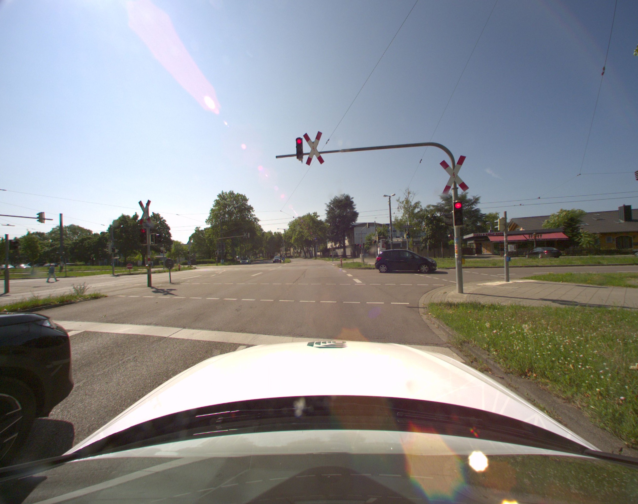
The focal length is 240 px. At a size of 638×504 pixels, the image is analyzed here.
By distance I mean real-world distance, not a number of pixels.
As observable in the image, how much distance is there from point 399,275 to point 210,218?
58.8 metres

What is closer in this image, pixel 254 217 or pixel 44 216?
pixel 44 216

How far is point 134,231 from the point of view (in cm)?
5186

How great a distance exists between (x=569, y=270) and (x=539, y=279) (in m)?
5.10

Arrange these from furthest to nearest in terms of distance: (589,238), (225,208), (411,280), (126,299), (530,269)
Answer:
(225,208) → (589,238) → (530,269) → (411,280) → (126,299)

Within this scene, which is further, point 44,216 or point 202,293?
point 44,216

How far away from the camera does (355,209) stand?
68.8 meters

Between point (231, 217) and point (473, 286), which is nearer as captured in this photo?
point (473, 286)

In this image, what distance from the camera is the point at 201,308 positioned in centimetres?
679

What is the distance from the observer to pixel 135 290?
11152 mm

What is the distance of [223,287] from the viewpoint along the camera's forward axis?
11402mm

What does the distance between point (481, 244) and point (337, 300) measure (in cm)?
4714

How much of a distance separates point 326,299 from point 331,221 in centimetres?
5876

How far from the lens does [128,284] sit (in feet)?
47.7

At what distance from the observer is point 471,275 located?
13448 mm

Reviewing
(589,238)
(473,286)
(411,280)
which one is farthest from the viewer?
(589,238)

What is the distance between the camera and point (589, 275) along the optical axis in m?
10.5

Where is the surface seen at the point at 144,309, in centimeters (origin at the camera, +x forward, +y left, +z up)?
(677, 508, -165)

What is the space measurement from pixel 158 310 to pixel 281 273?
41.0ft

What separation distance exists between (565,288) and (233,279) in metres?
15.8

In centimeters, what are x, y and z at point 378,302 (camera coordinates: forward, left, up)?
(709, -163, -152)

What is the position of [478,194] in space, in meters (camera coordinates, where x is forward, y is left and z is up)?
(64.97, -42.29, 14.97)

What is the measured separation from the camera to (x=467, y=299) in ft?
23.3
